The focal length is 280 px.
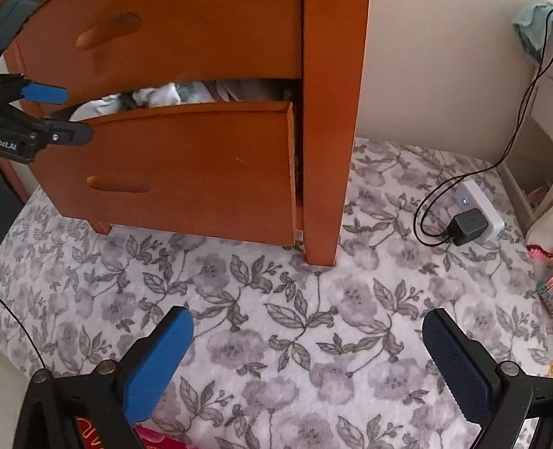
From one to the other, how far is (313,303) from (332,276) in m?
0.049

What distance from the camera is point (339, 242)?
0.422m

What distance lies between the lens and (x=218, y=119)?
0.183m

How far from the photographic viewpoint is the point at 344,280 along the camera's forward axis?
377 millimetres

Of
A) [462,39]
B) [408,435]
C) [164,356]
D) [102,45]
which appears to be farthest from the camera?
[462,39]

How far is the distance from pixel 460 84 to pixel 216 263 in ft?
1.981

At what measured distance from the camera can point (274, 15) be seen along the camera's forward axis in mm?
164

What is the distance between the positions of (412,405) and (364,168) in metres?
0.433

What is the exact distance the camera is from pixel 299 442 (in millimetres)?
250

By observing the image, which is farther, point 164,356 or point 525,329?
point 525,329

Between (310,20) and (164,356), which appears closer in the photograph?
(164,356)

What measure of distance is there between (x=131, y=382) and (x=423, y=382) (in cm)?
34.5

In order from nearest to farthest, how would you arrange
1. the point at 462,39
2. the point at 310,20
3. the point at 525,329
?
the point at 310,20 < the point at 525,329 < the point at 462,39

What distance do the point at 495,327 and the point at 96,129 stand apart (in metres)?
0.559

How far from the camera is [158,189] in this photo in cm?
25.3

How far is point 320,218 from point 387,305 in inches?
6.26

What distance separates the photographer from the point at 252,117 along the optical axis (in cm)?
17.6

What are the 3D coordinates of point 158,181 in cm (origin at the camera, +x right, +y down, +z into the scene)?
(-11.3, -4.0, 24.4)

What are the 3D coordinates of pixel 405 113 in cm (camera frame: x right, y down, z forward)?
(28.7, -25.5, 54.3)

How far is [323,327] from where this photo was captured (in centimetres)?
34.1

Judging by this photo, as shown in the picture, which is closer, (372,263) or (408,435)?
(408,435)

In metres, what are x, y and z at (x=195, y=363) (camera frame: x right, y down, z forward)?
(-0.112, 0.182, 0.322)

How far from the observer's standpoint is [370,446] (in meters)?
0.234
